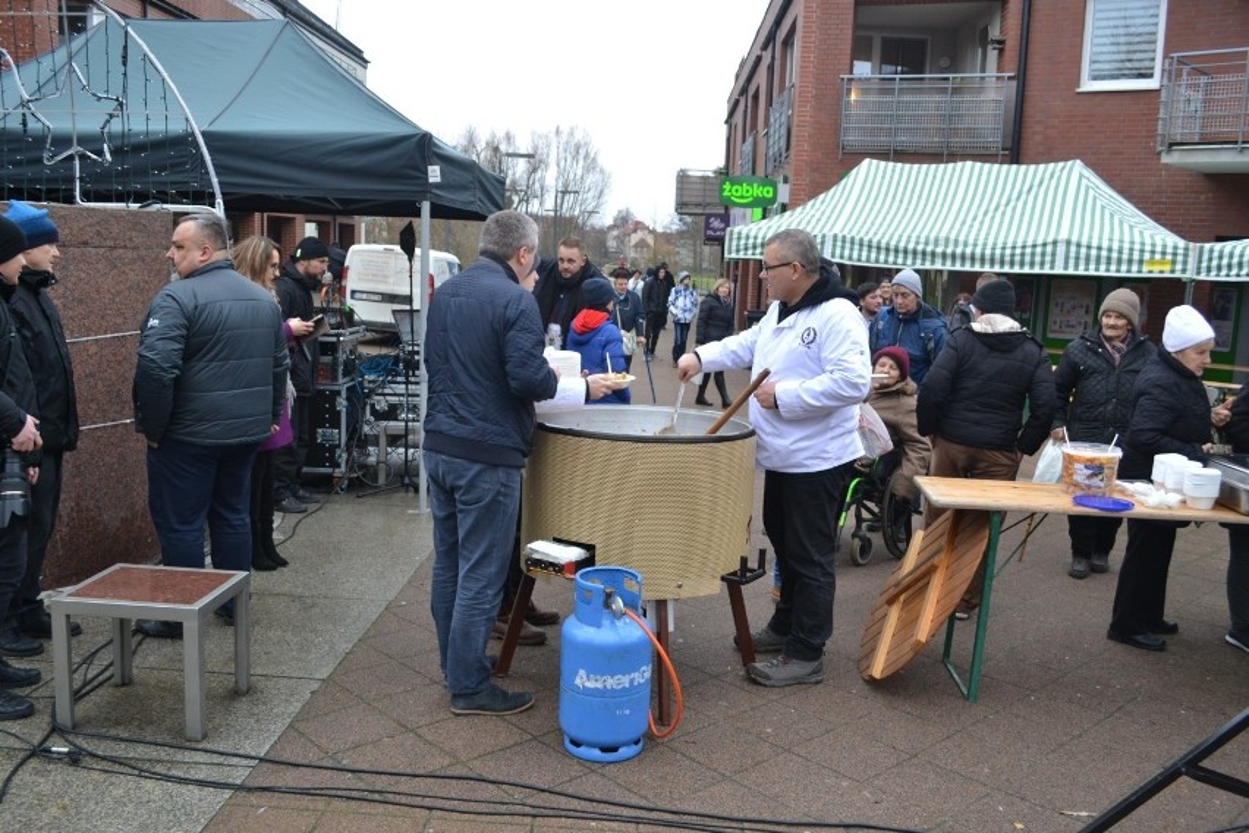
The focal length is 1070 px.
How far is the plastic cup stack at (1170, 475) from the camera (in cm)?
487.5
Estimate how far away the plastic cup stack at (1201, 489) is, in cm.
471.3
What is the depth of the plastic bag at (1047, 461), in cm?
643.4
